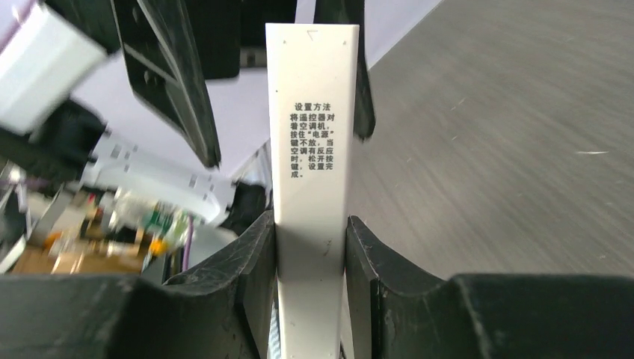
Q1. What is the distance between the camera and the white remote @ [314, 134], in centimeters? Just the number.
A1. 11.1

Q2. Am I right that the surface at [292, 57] is closer to the camera than the surface at [140, 15], or not?
A2. yes

Q3. camera to the surface at [69, 261] distance pls
Measure in centimeters. Just the number.
A3. 269.7

Q4. Which of these is closer to the viewer: the surface at [449, 247] or the surface at [307, 204]?
A4. surface at [307, 204]

